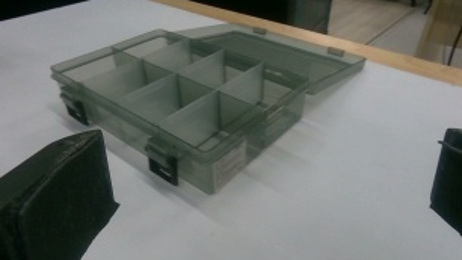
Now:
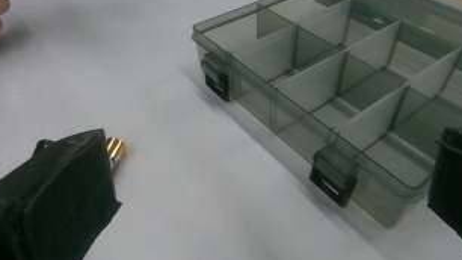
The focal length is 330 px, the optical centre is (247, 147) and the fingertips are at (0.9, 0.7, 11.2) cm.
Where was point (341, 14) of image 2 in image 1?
[183, 50]
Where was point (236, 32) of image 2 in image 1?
[94, 70]
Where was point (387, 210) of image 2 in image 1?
[205, 180]
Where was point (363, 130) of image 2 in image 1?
[189, 127]
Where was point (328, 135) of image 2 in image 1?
[151, 129]
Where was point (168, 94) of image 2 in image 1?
[33, 126]
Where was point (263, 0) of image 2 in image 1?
[118, 44]
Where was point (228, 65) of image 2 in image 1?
[81, 93]
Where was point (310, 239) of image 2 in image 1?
[148, 213]
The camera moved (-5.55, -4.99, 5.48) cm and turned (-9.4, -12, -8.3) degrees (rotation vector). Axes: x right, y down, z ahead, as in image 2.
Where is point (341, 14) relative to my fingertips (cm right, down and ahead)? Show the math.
Match in image 1: (183, 50)
Lens distortion: small
With the camera's turn undone = (183, 50) rotated by (9.4, 12, 8.3) degrees = (270, -14)
Shift in x = 270 − 341 = -71 px
Pixels from centre = 270 − 247 = 23 px
Depth = (focal length × move right − pixels from centre × move ahead) ÷ shift = (330 × (-5.55) − 23 × 5.48) ÷ (-71) = (-1831.5 − 126.04) ÷ (-71) = -1957.54 ÷ (-71) = 27.6 cm
Right of the camera ≈ 8.0 cm
Down from the camera ≈ -11.3 cm
Offset = (right, down, depth) − fingertips = (8.0, -11.3, 27.6) − (0.9, 0.7, 11.2) = (7.1, -12.0, 16.4) cm
Between the fingers? no
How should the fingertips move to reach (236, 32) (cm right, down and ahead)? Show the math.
Match in image 1: (94, 70)
Lens distortion: small
With the camera's turn undone = (94, 70) rotated by (9.4, 12, 8.3) degrees = (181, 1)
Shift in x = 181 − 236 = -55 px
Pixels from centre = 181 − 247 = -66 px
Depth = (focal length × move right − pixels from centre × move ahead) ÷ shift = (330 × (-5.55) − (-66) × 5.48) ÷ (-55) = (-1831.5 − (-361.68)) ÷ (-55) = -1469.82 ÷ (-55) = 26.7 cm
Right of the camera = (x − centre x) × depth ÷ focal length = (236 − 247) × 26.7 ÷ 330 = -0.9 cm
Down from the camera = (y − centre y) × depth ÷ focal length = (32 − 147) × 26.7 ÷ 330 = -9.3 cm
Offset = (right, down, depth) − fingertips = (-0.9, -9.3, 26.7) − (0.9, 0.7, 11.2) = (-1.8, -10.0, 15.5) cm
Between the fingers? no
